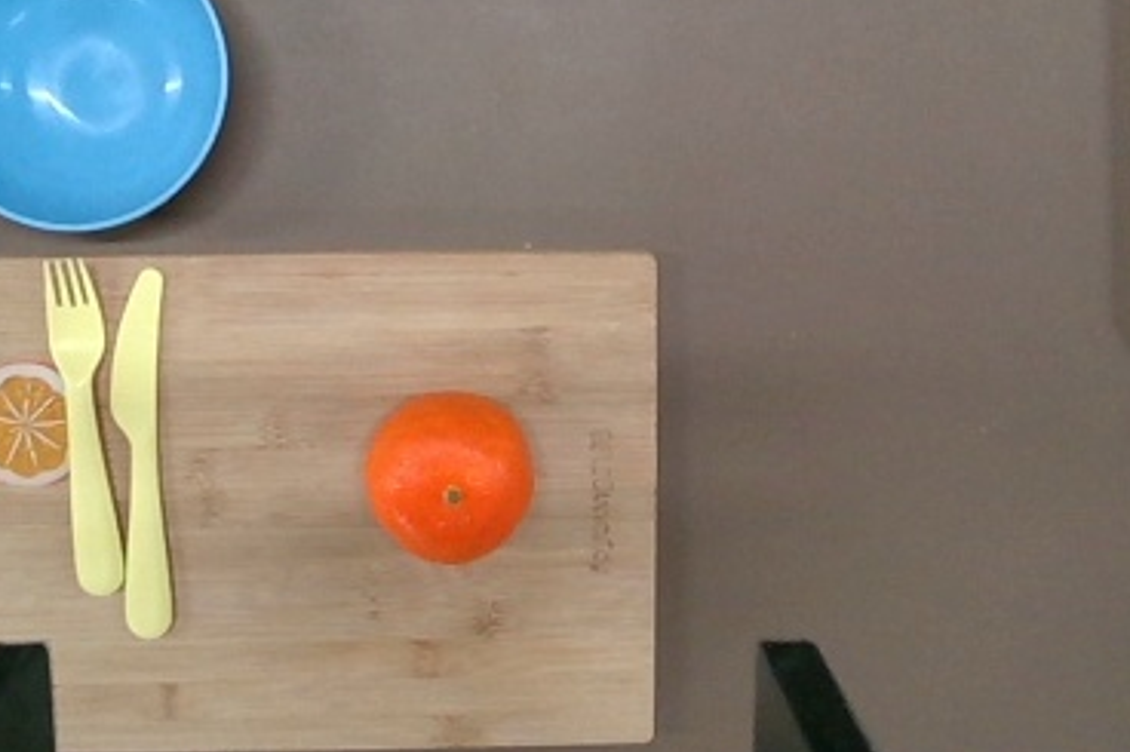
Of the orange at (449, 468) and the blue bowl at (66, 44), the more compact one in real life is the orange.
To place the orange at (449, 468) at the blue bowl at (66, 44), the robot would have to move it horizontally to the left in the image.
Moving the blue bowl at (66, 44) over to the cutting board at (320, 636) requires a horizontal shift in the frame to the right.
